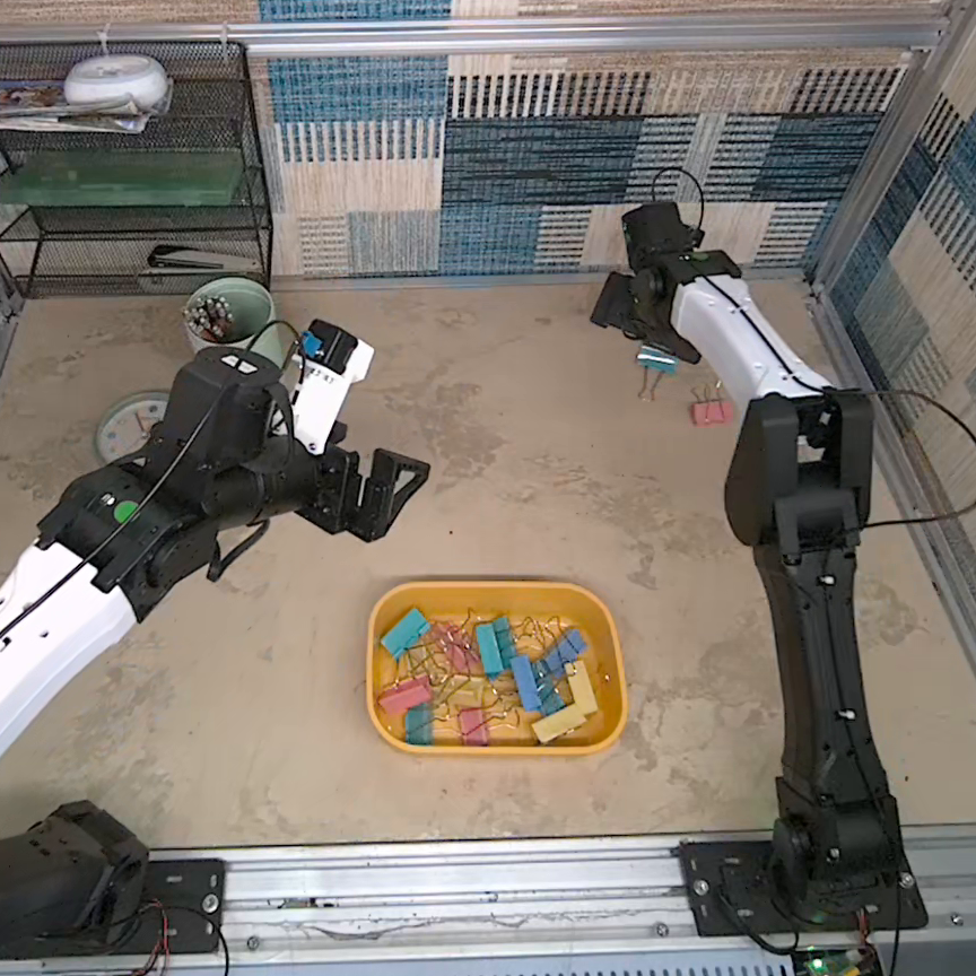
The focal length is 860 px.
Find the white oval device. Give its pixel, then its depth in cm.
(106, 81), 90.5 cm
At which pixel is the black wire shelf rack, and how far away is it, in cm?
(97, 167), 101.1 cm
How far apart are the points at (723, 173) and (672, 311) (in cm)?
40.4
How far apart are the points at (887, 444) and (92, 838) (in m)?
1.017
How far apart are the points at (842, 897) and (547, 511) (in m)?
0.443
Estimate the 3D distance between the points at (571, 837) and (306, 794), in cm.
24.8
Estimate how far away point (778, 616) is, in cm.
69.4
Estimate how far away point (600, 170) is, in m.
1.138
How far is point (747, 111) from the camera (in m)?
1.069
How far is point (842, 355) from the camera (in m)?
1.176
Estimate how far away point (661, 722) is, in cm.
85.1
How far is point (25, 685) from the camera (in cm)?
44.8
